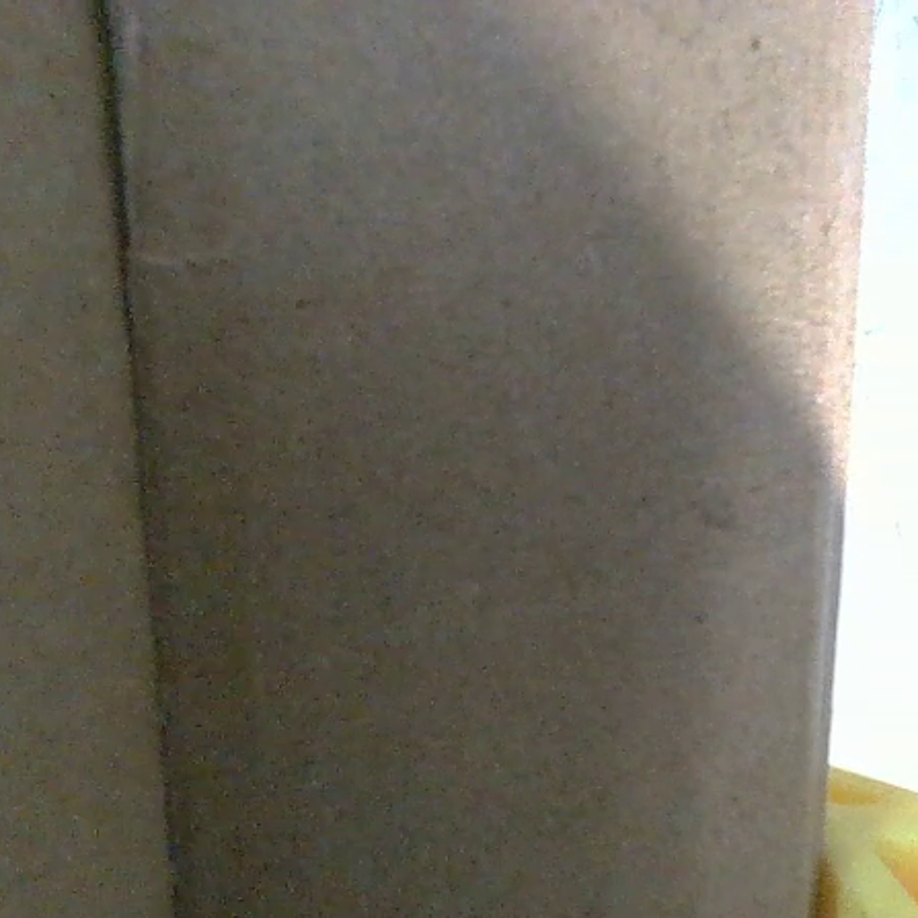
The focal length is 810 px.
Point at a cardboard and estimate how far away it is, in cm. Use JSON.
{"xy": [495, 272], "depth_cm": 4.5}
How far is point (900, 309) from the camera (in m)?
0.197
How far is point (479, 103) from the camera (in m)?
0.043
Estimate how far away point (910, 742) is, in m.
0.210
